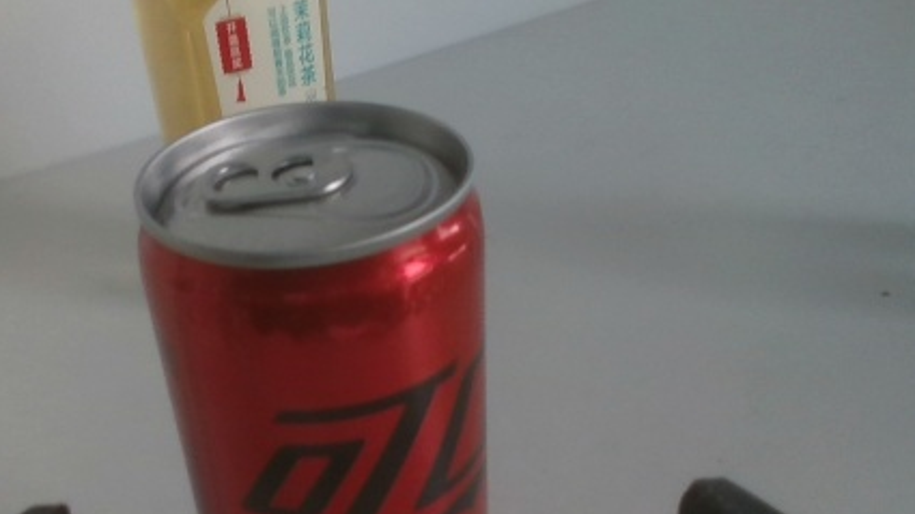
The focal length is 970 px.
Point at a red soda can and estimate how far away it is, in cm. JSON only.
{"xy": [313, 216], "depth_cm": 14.6}
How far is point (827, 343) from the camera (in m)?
0.340
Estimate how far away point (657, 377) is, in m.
0.331
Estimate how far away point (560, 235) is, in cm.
42.1
